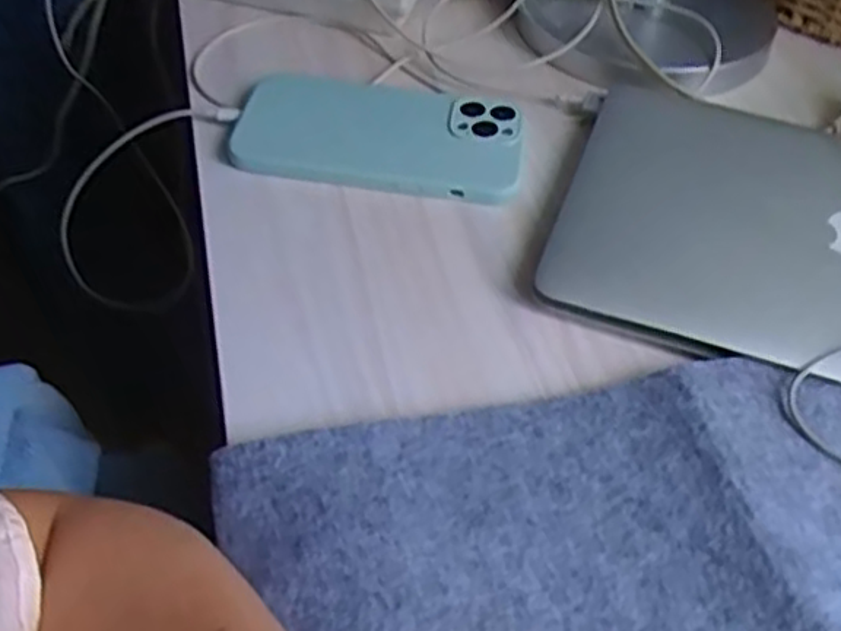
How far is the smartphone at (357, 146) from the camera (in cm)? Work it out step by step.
Edge pixels: (237, 118), (521, 157)
Physical size across the line of sight ≈ 16.6 cm
Apparent size = sqrt((521 - 237)^2 + (157 - 118)^2) = 287 px
Focal length ≈ 870 px
Depth = focal length * physical size / apparent size = 870 * 16.6 / 287 = 50.3 cm
